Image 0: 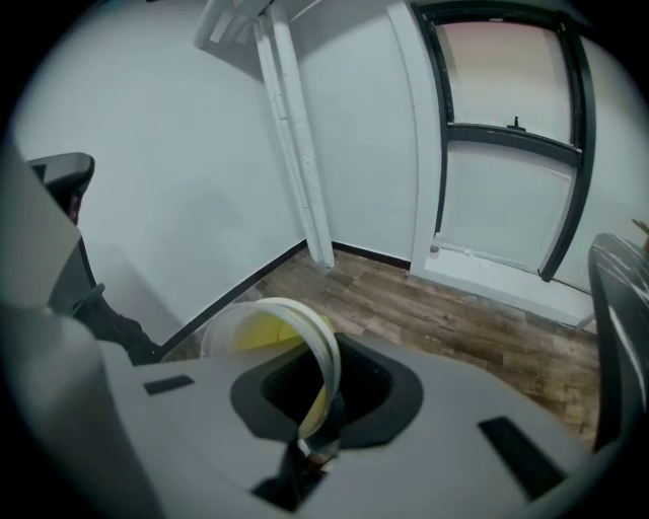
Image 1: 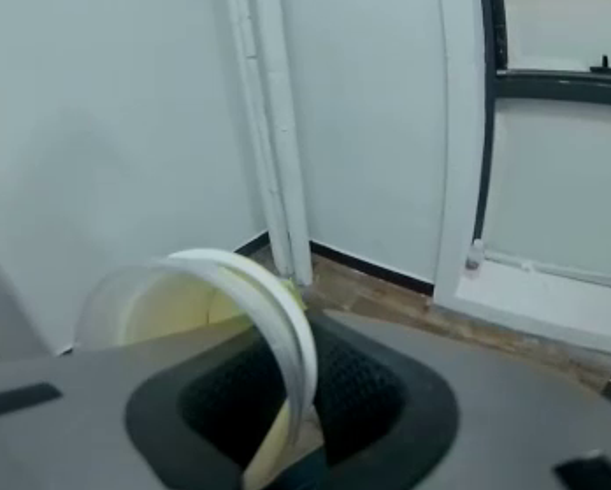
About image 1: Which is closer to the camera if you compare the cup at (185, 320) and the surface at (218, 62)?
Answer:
cup at (185, 320)
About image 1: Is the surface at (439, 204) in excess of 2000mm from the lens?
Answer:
nope
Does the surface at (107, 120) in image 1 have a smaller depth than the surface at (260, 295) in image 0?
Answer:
yep
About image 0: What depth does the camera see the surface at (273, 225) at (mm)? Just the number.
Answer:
1248
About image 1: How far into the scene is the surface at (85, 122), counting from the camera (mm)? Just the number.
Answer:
762
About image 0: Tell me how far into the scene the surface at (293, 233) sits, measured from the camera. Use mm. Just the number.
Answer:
1432
